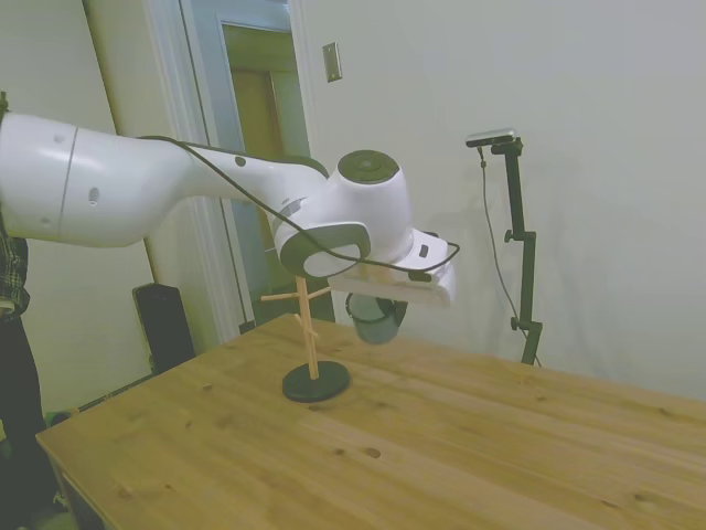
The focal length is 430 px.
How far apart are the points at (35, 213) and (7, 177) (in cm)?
3.3
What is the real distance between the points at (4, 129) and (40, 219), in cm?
7.3
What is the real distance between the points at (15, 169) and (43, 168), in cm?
1.8
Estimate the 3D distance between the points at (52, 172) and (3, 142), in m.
0.038
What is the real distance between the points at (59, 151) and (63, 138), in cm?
1.7
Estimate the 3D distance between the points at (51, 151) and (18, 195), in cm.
4.4
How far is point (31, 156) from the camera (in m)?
0.346
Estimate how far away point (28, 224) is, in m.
0.361
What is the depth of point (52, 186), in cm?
35.3
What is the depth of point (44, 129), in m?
0.361
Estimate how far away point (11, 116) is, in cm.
35.8
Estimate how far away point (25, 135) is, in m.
0.350
